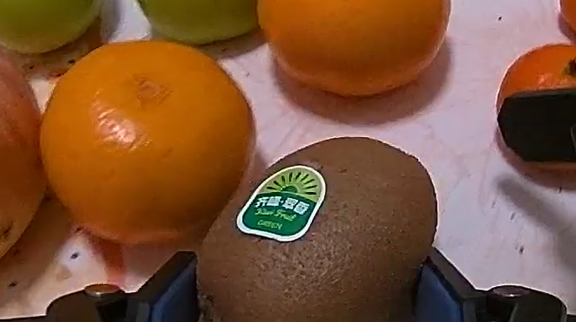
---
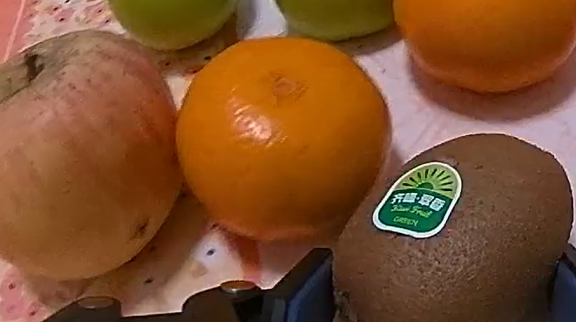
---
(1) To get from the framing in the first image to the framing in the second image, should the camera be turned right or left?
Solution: left
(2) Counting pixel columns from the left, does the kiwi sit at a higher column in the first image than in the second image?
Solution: no
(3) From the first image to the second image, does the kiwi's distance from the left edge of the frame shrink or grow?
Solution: grow
